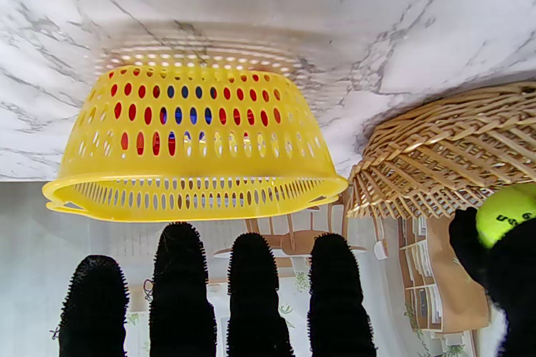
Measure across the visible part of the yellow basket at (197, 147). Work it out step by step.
Actual size: about 12.9 cm
Edges: (67, 144), (325, 144)
Size in the image = 325 - 67 = 258 px
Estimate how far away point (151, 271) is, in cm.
65.1
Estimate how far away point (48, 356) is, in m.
0.566
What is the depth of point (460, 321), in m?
0.962
